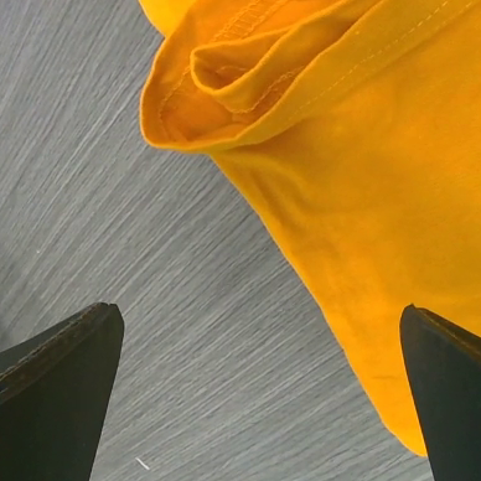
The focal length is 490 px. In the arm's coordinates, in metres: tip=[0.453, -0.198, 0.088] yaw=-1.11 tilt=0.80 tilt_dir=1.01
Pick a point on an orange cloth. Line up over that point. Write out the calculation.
Orange cloth: at (439, 125)
Spot straight below the gripper: (321, 277)
Error right in the picture ≈ 0.041 m
Error up in the picture ≈ 0.058 m
Picture right, in the arm's axes = (cos(yaw), sin(yaw)) = (cos(-1.11), sin(-1.11)) = (0.445, -0.896)
Picture up, in the arm's axes = (-sin(yaw), cos(yaw)) = (0.896, 0.445)
Move = error right × picture right + error up × picture up = 0.041 × (0.445, -0.896) + 0.058 × (0.896, 0.445) = (0.070, -0.011) m
Goal = tip + move = (0.453, -0.198) + (0.070, -0.011) = (0.523, -0.209) m
Length of the move = √(0.070² + (-0.011)²) = 0.071 m
Lined up already (within 0.02 m)? 0.071 ≥ 0.02, so no
